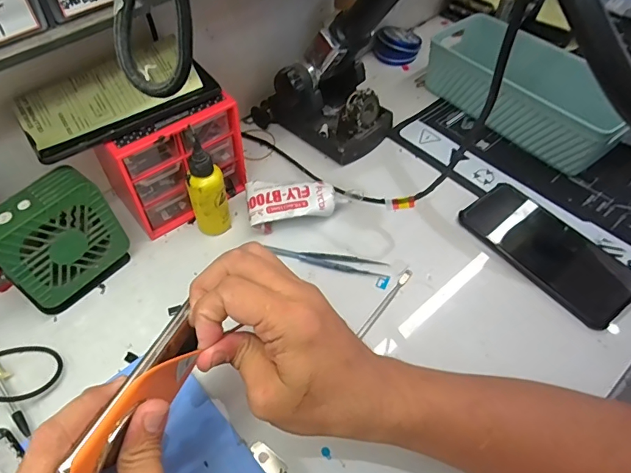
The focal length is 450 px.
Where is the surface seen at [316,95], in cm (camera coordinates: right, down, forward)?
(0.1, -16.1, 51.0)

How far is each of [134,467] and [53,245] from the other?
0.217 meters

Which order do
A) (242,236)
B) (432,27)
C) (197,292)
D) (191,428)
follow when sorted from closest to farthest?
(197,292)
(191,428)
(242,236)
(432,27)

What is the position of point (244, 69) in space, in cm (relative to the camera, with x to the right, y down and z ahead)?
(-8.5, -20.0, 53.2)

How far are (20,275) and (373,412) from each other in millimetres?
299

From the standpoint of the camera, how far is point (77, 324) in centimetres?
40.2

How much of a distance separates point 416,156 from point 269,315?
36.5cm

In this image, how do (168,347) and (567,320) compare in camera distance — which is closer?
(168,347)

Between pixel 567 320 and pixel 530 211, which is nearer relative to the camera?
pixel 567 320

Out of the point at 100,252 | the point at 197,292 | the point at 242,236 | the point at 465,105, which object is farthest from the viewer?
the point at 465,105

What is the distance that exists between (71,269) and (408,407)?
30.7 centimetres

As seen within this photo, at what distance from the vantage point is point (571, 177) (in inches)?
20.78

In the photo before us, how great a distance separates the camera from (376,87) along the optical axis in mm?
658

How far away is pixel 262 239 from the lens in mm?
463

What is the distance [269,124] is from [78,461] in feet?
1.489

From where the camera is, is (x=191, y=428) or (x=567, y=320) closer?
(x=191, y=428)

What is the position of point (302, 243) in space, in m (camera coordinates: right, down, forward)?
(-0.015, 0.007, 0.464)

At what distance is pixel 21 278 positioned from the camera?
355mm

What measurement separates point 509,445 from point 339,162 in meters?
0.346

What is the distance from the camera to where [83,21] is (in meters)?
0.271

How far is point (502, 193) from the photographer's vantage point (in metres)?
0.500

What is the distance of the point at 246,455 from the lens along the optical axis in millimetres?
336

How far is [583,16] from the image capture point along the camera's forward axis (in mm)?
264
